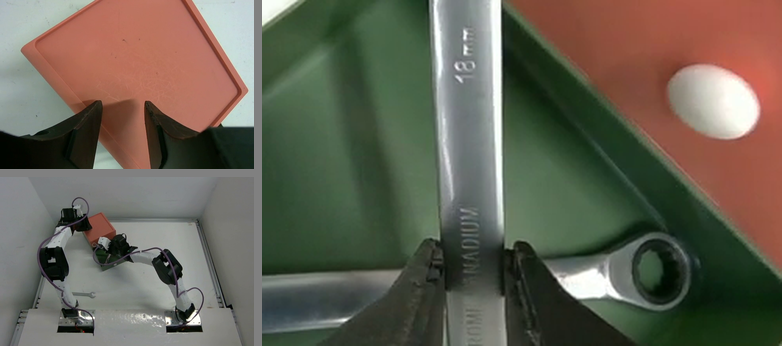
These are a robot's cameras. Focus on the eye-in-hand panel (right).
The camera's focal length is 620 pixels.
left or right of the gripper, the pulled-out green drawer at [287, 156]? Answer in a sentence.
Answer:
To bring the tool in line with the pulled-out green drawer at [287, 156], nudge it left.
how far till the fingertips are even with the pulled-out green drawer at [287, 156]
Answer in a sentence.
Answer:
The fingertips would draw level with the pulled-out green drawer at [287, 156] after a forward move of 6.1 cm.
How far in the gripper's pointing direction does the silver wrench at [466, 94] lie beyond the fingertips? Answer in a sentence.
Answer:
In the pointing direction, the distance still to close between the jaws and the silver wrench at [466, 94] is 1.0 cm.
